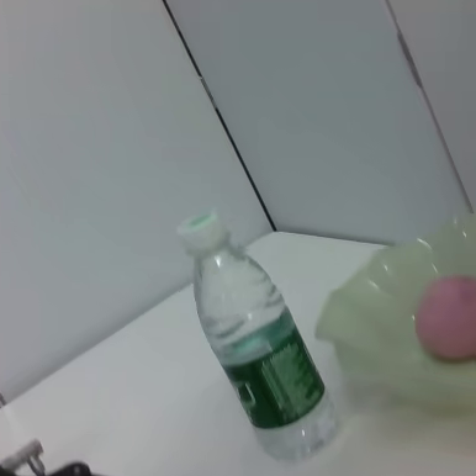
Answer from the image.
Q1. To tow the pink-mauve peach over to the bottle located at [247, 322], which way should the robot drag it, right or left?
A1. left

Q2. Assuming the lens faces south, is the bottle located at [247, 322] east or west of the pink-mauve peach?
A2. east

